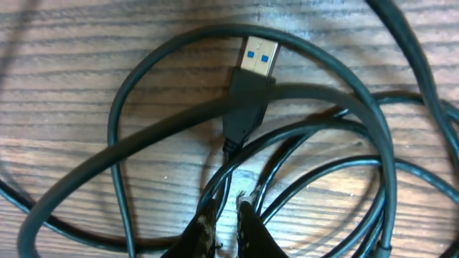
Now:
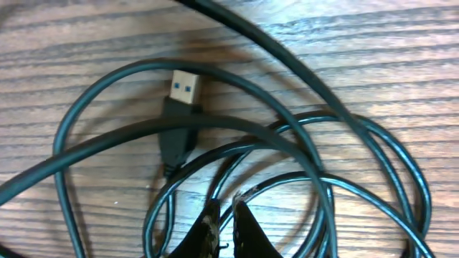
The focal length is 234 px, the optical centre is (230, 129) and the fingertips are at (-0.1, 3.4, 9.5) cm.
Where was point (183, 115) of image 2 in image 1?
[257, 89]
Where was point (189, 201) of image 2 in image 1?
[242, 180]
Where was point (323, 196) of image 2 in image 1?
[391, 183]
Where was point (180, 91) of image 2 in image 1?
[254, 61]
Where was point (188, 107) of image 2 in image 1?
[264, 80]
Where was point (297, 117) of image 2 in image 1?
[375, 97]
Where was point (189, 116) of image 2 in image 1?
[262, 89]
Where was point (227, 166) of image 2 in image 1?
[287, 147]
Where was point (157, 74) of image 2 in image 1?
[225, 41]
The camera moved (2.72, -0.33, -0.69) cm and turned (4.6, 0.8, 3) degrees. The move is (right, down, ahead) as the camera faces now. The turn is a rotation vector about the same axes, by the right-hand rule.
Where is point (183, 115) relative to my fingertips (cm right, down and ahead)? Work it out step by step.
In image 1: (257, 89)
Lens distortion: small
With the camera's turn undone = (257, 89) rotated by (-4.6, -0.8, -3) degrees = (252, 107)
Shift in x = 252 − 183 = 69 px
Pixels from centre = 252 − 230 = 22 px
Depth = (focal length × move right − pixels from centre × move ahead) / shift = (234 × 2.72 − 22 × (-0.69)) / 69 = (636.48 − (-15.18)) / 69 = 651.66 / 69 = 9.4 cm
Right of the camera = (x − centre x) × depth / focal length = (183 − 230) × 9.4 / 234 = -1.9 cm
Down from the camera = (y − centre y) × depth / focal length = (115 − 129) × 9.4 / 234 = -0.6 cm
From the fingertips = (right, down, depth) − fingertips = (-1.9, -0.6, 9.4) − (-0.1, 3.4, 9.5) = (-1.8, -4.0, -0.1) cm
If I closed now, would that point be between the fingertips? no
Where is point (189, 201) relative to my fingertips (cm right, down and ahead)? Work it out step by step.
In image 1: (242, 180)
Lens distortion: small
With the camera's turn undone = (242, 180) rotated by (-4.6, -0.8, -3) degrees = (242, 199)
Shift in x = 242 − 189 = 53 px
Pixels from centre = 242 − 230 = 12 px
Depth = (focal length × move right − pixels from centre × move ahead) / shift = (234 × 2.72 − 12 × (-0.69)) / 53 = (636.48 − (-8.28)) / 53 = 644.76 / 53 = 12.2 cm
Right of the camera = (x − centre x) × depth / focal length = (189 − 230) × 12.2 / 234 = -2.1 cm
Down from the camera = (y − centre y) × depth / focal length = (201 − 129) × 12.2 / 234 = 3.8 cm
From the fingertips = (right, down, depth) − fingertips = (-2.1, 3.8, 12.2) − (-0.1, 3.4, 9.5) = (-2.0, 0.4, 2.7) cm
If I closed now, would that point be between the fingertips? no
